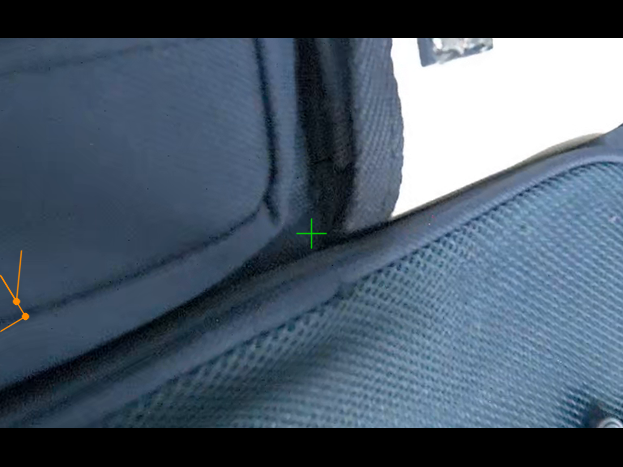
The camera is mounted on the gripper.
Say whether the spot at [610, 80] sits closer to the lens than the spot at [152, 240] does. no
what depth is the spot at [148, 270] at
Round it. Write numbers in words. ten centimetres
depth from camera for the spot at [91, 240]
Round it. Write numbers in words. ten centimetres
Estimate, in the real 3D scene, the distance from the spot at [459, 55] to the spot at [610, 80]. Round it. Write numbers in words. seven centimetres
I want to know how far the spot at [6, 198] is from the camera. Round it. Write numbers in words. nine centimetres
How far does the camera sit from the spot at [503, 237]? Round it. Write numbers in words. fourteen centimetres
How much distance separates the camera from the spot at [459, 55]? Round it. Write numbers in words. twelve centimetres
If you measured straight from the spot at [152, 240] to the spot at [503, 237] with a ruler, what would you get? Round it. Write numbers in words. nine centimetres
